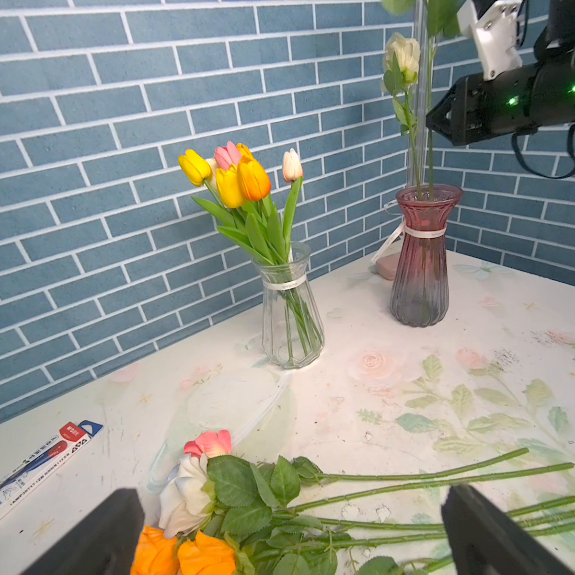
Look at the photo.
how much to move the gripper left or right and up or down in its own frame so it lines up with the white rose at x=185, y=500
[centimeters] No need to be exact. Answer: Left: 11 centimeters, then down: 21 centimeters
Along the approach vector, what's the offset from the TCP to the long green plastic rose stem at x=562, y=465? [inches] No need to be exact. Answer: Roughly 7 inches
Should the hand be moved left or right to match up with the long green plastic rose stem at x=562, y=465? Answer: Right
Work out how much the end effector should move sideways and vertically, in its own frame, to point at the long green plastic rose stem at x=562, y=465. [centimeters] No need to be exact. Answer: Right: 31 centimeters, then down: 22 centimeters
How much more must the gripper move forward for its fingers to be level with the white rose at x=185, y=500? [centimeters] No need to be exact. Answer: Roughly 14 centimeters
